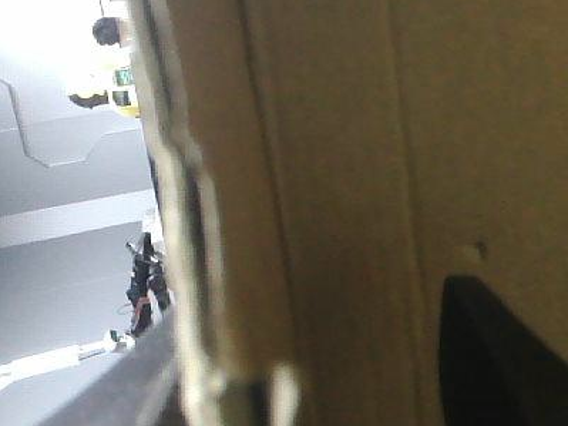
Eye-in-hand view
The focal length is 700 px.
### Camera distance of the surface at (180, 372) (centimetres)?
~9.0 cm

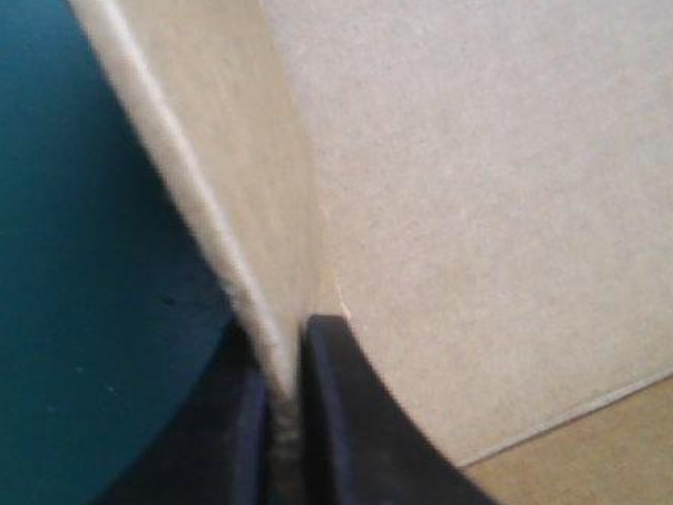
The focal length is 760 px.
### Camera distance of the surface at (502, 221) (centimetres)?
~22.1 cm

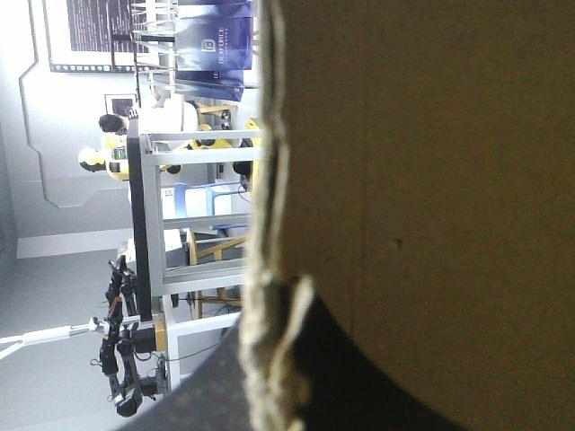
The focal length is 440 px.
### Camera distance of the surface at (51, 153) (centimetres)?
~413.7 cm

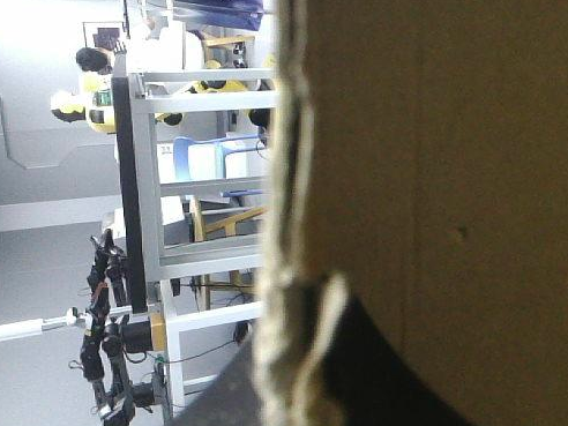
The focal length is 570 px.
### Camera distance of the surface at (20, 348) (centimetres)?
~348.6 cm

